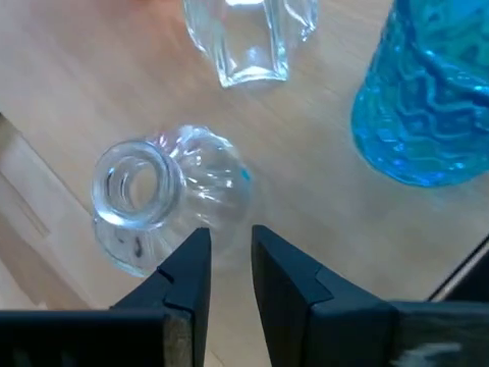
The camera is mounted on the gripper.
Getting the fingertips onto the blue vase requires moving 2.2 in to the right, 1.6 in up and 0.2 in back.
